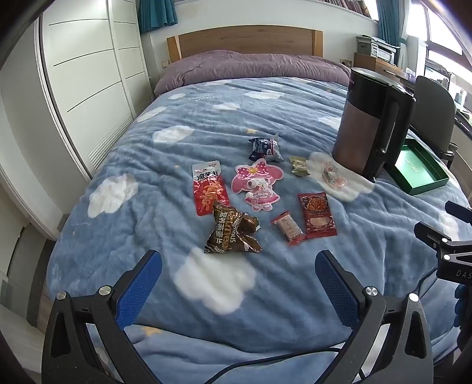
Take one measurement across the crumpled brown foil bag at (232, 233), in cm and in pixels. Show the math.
True size ≈ 7.3 cm
Opposite edges: (232, 206), (232, 251)
Apparent size = 251 - 206 = 45 px
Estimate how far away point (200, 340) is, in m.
0.187
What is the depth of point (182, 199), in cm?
34.3
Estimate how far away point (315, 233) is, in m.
0.273
